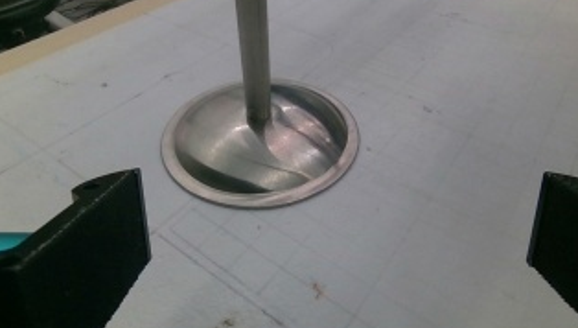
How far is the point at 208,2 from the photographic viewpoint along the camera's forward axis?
0.504 metres

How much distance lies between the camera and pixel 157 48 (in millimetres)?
416

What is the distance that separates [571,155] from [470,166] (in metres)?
0.083

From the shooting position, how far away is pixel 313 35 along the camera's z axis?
17.26 inches

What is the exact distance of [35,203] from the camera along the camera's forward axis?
26.3 cm

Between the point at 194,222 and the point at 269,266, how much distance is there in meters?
0.058

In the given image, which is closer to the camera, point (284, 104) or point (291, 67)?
point (284, 104)

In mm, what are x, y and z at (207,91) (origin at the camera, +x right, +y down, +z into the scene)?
(-73, -65, 359)

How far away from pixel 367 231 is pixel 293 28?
11.24 inches

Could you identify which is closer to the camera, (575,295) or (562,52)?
(575,295)

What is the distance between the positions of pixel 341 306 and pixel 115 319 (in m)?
0.117

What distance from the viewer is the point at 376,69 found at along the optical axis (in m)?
0.387

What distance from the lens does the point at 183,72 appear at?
1.253ft

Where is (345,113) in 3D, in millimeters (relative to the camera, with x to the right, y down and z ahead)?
(46, -41, 325)

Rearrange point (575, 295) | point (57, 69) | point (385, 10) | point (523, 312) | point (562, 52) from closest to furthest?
point (575, 295) → point (523, 312) → point (57, 69) → point (562, 52) → point (385, 10)

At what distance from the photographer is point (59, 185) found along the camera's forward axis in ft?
0.905

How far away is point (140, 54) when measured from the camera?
0.407m

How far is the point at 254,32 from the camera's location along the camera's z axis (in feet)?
0.819

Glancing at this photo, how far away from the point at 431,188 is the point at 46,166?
0.272 metres

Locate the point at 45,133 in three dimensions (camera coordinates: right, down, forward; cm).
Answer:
(-19.1, -2.4, 31.6)

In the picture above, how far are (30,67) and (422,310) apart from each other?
405 millimetres

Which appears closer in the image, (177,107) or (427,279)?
(427,279)

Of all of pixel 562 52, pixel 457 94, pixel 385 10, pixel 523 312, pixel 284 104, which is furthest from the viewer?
pixel 385 10
